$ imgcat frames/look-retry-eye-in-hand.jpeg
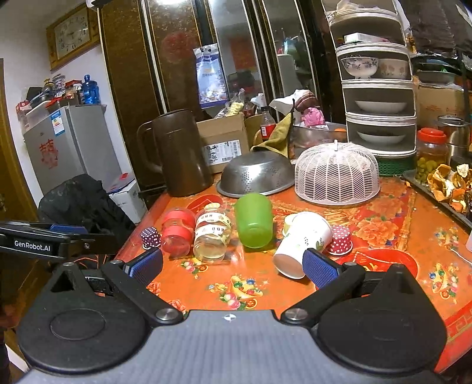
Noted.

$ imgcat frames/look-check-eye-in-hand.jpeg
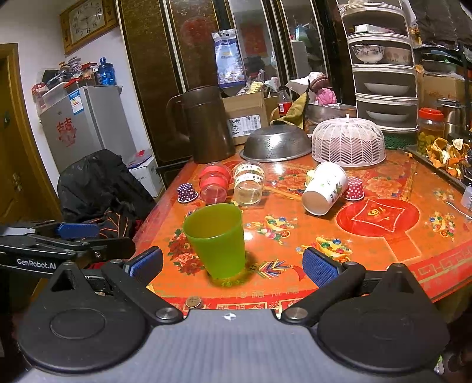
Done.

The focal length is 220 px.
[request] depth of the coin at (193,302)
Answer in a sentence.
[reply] From the look of it, the coin at (193,302) is 10.1 in from the camera.
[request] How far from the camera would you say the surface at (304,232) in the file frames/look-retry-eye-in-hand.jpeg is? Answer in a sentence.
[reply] In camera coordinates, the surface at (304,232) in the file frames/look-retry-eye-in-hand.jpeg has a depth of 11.3 in.
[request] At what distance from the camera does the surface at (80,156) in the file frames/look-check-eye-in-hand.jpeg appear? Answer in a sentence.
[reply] From the look of it, the surface at (80,156) in the file frames/look-check-eye-in-hand.jpeg is 51.1 in from the camera.
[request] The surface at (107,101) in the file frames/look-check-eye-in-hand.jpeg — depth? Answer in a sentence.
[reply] The camera sees the surface at (107,101) in the file frames/look-check-eye-in-hand.jpeg at a depth of 55.6 in.
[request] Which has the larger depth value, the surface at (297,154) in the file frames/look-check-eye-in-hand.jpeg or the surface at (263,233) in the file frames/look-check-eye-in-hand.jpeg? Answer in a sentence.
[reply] When the surface at (297,154) in the file frames/look-check-eye-in-hand.jpeg and the surface at (263,233) in the file frames/look-check-eye-in-hand.jpeg are compared by camera distance, the farther is the surface at (297,154) in the file frames/look-check-eye-in-hand.jpeg.
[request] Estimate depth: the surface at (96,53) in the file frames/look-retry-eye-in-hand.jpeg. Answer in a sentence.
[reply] The surface at (96,53) in the file frames/look-retry-eye-in-hand.jpeg has a depth from the camera of 53.9 in.
